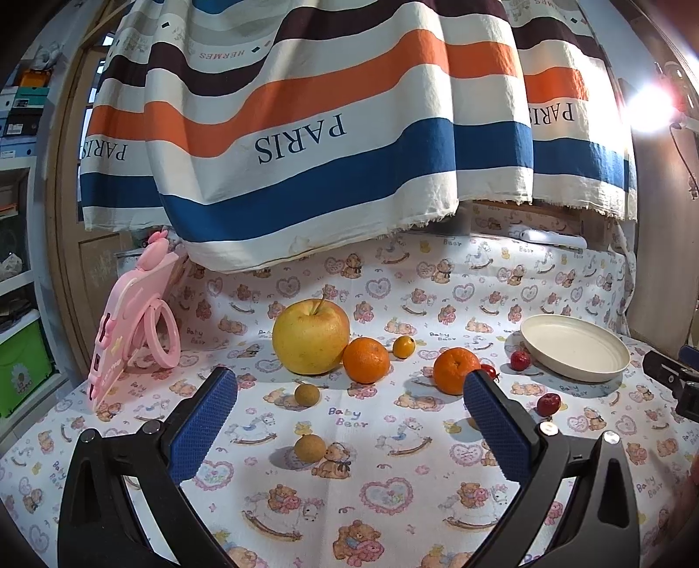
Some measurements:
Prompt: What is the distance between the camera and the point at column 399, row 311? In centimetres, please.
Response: 40.1 centimetres

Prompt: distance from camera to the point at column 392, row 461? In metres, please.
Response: 0.175 metres

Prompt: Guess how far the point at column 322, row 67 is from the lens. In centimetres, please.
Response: 27.6 centimetres

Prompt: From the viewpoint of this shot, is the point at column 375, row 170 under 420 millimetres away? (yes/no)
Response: Yes

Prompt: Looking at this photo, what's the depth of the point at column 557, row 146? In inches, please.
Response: 11.9 inches

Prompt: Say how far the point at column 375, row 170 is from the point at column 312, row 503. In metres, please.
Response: 0.342 metres

